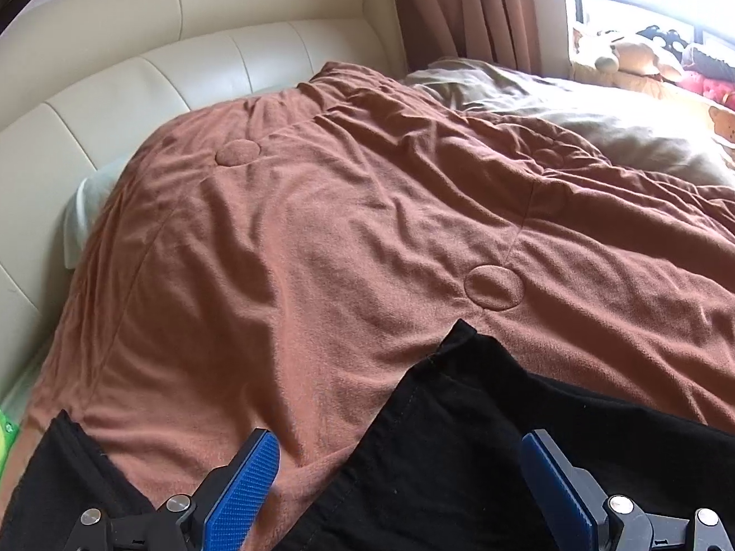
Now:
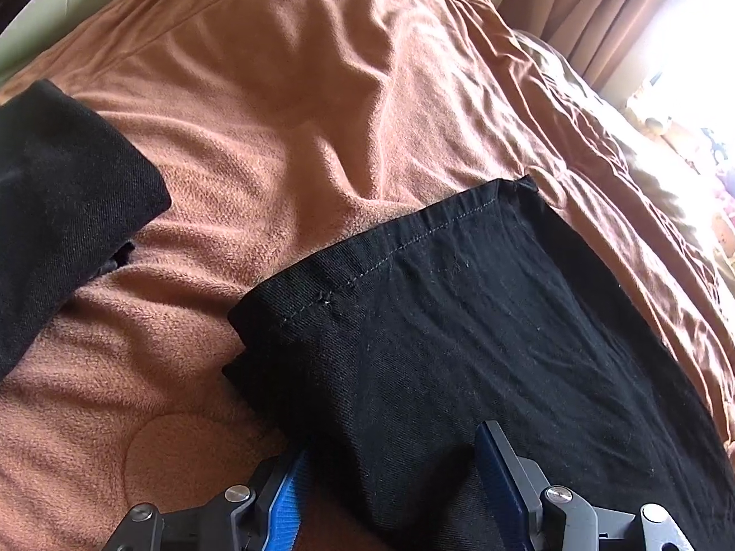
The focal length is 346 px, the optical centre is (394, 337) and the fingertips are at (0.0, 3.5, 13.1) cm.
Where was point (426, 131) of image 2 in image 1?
[342, 325]
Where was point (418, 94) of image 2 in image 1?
[320, 286]
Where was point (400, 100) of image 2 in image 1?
[305, 310]
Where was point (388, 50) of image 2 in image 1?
[265, 273]
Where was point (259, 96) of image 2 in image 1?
[202, 377]
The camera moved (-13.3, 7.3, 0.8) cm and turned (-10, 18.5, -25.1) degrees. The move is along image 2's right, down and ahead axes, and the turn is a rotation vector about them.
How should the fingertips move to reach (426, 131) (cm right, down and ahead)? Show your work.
In image 1: (342, 325)
Lens distortion: large, but it has little effect on this depth
Without the rotation = (342, 325) rotated by (10, -18.5, 25.1) degrees = (244, 210)
Shift in x = 244 - 426 = -182 px
Pixels from centre = 244 - 394 = -150 px
Depth = (focal length · move right - pixels from centre · move ahead) / shift = (346 · (-13.3) - (-150) · 0.8) / (-182) = (-4601.8 - (-120)) / (-182) = -4481.8 / (-182) = 24.6 cm
Right of the camera ≈ 2.7 cm
Down from the camera ≈ -16.9 cm
From the fingertips = (right, down, depth) - fingertips = (2.7, -16.9, 24.6) - (0.0, 3.5, 13.1) = (2.7, -20.4, 11.5) cm
If I closed now, would that point be between the fingertips? no
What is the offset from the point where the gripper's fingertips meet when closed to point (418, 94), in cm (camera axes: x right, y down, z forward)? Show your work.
In image 1: (320, 286)
Lens distortion: large, but it has little effect on this depth
Without the rotation = (320, 286) rotated by (10, -18.5, 25.1) degrees = (236, 154)
Shift in x = 236 - 418 = -182 px
Pixels from centre = 236 - 394 = -158 px
Depth = (focal length · move right - pixels from centre · move ahead) / shift = (346 · (-13.3) - (-158) · 0.8) / (-182) = (-4601.8 - (-126.4)) / (-182) = -4475.4 / (-182) = 24.6 cm
Right of the camera ≈ 2.1 cm
Down from the camera ≈ -21.1 cm
From the fingertips = (right, down, depth) - fingertips = (2.1, -21.1, 24.6) - (0.0, 3.5, 13.1) = (2.1, -24.6, 11.5) cm
If I closed now, would that point be between the fingertips? no
